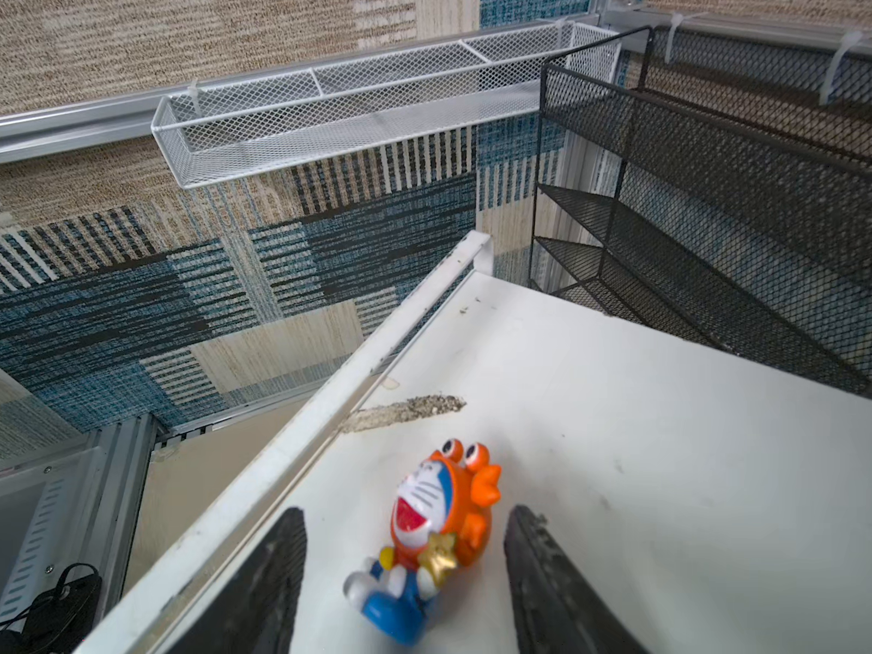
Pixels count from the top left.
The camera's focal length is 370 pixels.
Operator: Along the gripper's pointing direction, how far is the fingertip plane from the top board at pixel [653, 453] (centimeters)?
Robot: Approximately 3.1 cm.
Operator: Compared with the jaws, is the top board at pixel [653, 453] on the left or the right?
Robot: Right.
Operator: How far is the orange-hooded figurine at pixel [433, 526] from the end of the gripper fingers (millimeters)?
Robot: Approximately 8 mm.
